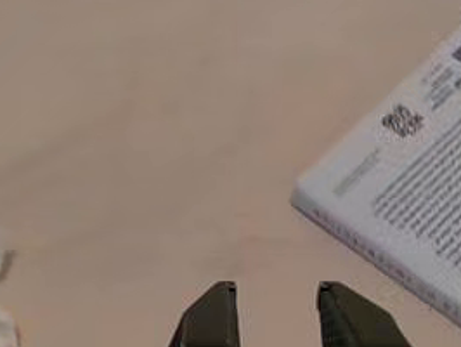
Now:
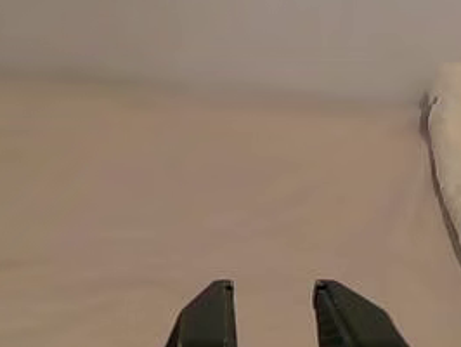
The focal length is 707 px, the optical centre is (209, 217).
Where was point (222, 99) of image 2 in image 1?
out of view
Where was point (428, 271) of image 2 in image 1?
out of view
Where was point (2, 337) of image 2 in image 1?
out of view
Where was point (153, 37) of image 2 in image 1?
out of view
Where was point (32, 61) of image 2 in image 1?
out of view
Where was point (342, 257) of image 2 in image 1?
out of view
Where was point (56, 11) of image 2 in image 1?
out of view
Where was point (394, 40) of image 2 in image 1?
out of view
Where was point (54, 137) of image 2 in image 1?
out of view
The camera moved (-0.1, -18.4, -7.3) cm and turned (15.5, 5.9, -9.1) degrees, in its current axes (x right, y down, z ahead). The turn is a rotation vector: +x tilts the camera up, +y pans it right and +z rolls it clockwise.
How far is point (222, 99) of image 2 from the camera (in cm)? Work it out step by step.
In image 1: out of view, so can't triangulate
Depth by eye ≈ 90.0 cm
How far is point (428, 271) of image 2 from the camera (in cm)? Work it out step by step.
In image 1: out of view, so can't triangulate
Depth by eye ≈ 67.1 cm
